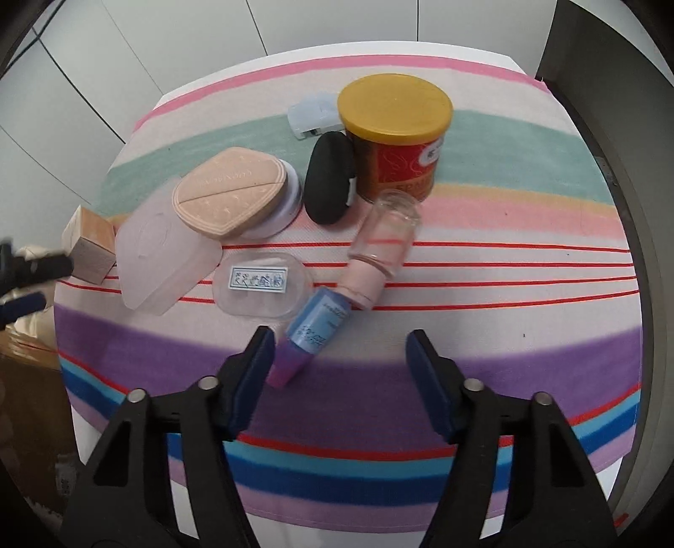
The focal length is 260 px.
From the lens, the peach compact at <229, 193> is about 5 inches away.
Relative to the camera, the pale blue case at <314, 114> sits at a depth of 7 inches.
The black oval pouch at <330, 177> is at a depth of 5 inches.
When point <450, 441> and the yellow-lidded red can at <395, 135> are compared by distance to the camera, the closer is point <450, 441>.
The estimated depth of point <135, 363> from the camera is 6 inches.
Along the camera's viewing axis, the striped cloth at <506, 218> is 5 inches out.
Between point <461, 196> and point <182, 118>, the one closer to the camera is point <461, 196>.
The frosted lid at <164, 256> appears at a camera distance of 6 inches.
